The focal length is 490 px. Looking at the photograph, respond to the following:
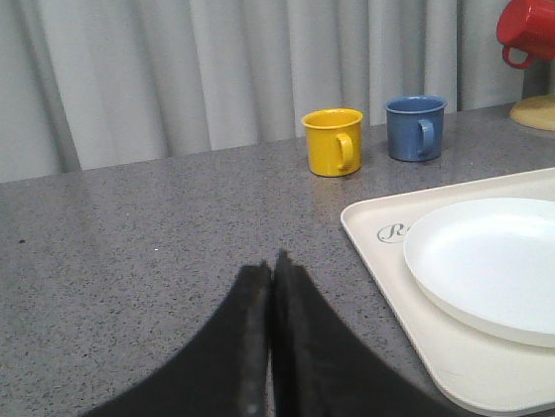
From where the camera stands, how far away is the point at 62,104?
2.346ft

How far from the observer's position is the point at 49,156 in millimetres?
732

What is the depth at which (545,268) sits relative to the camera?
1.310ft

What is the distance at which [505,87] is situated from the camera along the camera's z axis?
31.75 inches

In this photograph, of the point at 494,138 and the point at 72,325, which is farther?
the point at 494,138

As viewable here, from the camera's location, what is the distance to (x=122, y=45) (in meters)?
0.678

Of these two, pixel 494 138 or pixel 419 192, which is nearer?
pixel 419 192

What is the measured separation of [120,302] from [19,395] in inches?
4.17

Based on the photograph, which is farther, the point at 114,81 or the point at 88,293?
the point at 114,81

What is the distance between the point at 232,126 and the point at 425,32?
13.22 inches

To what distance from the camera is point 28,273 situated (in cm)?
48.9

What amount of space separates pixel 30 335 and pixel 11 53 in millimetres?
442

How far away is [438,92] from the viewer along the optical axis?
0.784 m

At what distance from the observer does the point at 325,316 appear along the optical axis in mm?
91

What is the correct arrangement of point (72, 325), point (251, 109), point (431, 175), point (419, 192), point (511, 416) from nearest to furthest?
point (511, 416) → point (72, 325) → point (419, 192) → point (431, 175) → point (251, 109)

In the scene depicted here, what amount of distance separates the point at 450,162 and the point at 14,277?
517 millimetres

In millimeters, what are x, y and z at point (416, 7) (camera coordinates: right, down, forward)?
(213, -308, 741)

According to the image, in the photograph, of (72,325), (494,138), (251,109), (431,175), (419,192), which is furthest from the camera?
(251,109)

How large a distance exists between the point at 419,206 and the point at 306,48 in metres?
0.329

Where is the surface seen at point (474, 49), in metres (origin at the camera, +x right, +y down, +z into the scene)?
(0.314, -0.254, 0.775)

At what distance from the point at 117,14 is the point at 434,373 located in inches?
23.65

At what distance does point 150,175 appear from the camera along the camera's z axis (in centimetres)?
70.2

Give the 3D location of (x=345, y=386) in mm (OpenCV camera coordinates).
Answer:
(9, 24, 67)
